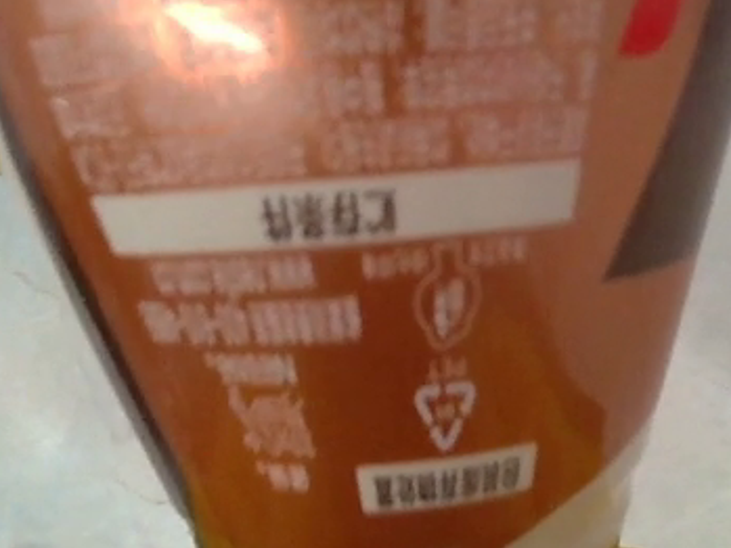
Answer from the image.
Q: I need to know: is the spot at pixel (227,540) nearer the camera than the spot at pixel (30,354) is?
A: yep
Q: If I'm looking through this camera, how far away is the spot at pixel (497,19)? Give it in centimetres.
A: 4.5
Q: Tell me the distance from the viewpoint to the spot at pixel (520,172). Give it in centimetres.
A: 4.8
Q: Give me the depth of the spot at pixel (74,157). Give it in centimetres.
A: 5.0
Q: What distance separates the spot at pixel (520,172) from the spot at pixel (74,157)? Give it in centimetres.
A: 2.6
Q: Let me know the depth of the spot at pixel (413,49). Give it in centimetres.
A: 4.5
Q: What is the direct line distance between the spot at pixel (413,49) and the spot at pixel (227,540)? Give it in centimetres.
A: 3.7
